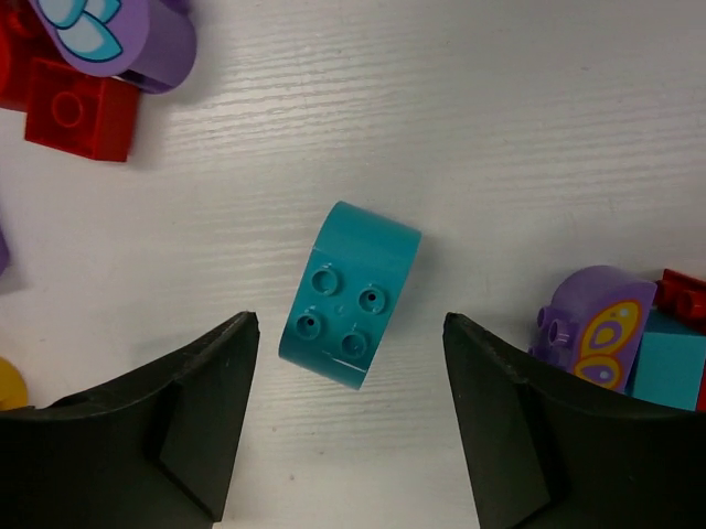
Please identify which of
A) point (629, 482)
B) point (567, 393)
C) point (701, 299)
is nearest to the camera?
point (629, 482)

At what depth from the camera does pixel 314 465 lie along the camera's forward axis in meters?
0.195

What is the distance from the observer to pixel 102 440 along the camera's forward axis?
2.39 inches

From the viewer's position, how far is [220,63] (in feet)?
0.564

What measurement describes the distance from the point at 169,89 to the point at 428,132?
4.19 inches

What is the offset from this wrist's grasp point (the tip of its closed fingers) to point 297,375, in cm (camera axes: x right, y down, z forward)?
(-2.3, 2.8, 4.0)

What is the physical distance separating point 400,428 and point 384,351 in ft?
0.116

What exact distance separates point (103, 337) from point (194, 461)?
0.135 m

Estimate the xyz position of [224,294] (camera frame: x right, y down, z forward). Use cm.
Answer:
(-5.4, 1.4, 18.8)

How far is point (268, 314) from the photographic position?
187mm

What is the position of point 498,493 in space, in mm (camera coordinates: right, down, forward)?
(32, 50, 94)

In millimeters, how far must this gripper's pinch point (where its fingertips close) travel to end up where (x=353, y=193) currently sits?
53

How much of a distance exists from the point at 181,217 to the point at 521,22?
15.2 centimetres

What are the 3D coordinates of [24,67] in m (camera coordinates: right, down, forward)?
(-0.119, -0.071, 0.157)

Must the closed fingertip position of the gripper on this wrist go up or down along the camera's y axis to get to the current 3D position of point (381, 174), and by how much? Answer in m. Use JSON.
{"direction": "up", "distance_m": 0.055}

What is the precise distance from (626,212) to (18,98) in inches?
9.00

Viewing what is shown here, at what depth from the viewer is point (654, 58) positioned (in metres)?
0.148

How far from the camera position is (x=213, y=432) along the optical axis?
106 millimetres

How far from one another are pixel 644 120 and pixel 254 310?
0.543 feet

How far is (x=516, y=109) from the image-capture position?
158 millimetres

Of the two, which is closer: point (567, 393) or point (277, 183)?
point (567, 393)

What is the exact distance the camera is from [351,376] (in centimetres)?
14.8

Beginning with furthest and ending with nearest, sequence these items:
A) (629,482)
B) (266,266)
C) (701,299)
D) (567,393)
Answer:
(266,266), (701,299), (567,393), (629,482)

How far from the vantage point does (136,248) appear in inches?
7.52

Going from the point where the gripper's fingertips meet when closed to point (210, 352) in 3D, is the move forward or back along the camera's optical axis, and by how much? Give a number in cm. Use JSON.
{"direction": "back", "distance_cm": 4.2}

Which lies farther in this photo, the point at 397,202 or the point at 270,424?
the point at 270,424

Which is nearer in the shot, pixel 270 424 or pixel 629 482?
pixel 629 482
